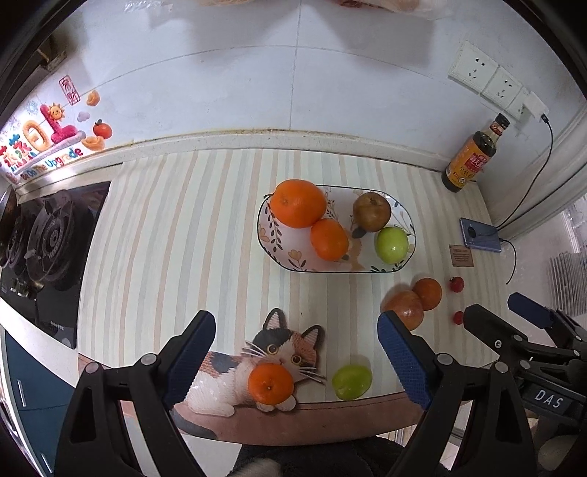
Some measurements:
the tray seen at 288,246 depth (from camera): 36.3 cm
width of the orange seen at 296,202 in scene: 7.9 cm
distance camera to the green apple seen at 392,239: 32.7 cm
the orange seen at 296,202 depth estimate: 31.5 cm
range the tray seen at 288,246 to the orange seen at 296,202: 7.9 cm
